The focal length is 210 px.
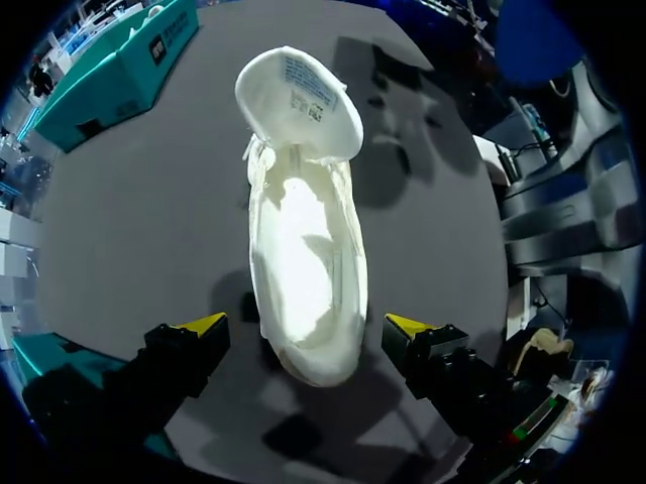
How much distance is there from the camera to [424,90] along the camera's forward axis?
1.024 ft

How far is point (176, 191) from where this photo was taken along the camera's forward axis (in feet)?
0.712

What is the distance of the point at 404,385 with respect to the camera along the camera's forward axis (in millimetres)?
218

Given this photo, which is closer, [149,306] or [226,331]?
[226,331]

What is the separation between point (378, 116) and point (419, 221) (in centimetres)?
17.0

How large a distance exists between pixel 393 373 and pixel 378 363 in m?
0.030

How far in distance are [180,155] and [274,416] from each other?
35.3cm

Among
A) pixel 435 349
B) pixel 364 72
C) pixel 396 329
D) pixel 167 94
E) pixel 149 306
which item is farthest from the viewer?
pixel 364 72

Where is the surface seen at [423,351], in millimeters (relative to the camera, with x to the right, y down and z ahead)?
(39, 40, 64)

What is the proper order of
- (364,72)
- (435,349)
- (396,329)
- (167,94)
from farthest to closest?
1. (364,72)
2. (167,94)
3. (396,329)
4. (435,349)

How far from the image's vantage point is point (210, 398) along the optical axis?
0.183m

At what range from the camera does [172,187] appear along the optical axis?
0.711 ft

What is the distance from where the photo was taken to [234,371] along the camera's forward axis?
0.196 metres

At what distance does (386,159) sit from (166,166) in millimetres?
296

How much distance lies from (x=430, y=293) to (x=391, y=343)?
0.188m

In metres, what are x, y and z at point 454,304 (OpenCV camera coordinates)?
(0.193, 0.088, 0.244)

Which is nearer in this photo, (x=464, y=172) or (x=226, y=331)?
(x=226, y=331)

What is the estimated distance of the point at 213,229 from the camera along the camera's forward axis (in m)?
0.218

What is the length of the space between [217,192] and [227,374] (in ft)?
0.695

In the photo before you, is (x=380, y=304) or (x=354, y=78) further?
(x=354, y=78)

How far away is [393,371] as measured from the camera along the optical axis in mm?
219

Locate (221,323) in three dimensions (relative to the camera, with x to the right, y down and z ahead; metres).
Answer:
(-0.045, 0.039, 0.089)

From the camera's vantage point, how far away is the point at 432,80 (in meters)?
0.328
